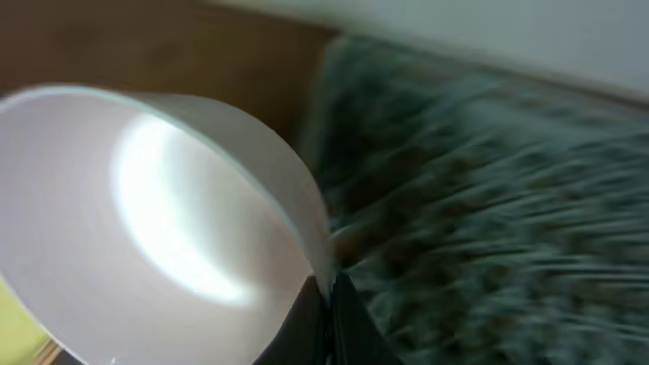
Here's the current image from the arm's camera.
Depth estimate for the surface at (543, 146), please. Report lengths in inches. -> 15.8 in
Estimate the distance from the camera to the surface at (233, 344). Report lengths in inches. -> 5.5 in
please estimate depth for the surface at (348, 107)
Report lengths in inches. -> 15.0 in
In terms of distance to the camera, which is greater: the surface at (160, 197) or the surface at (369, 251)? -> The surface at (369, 251)
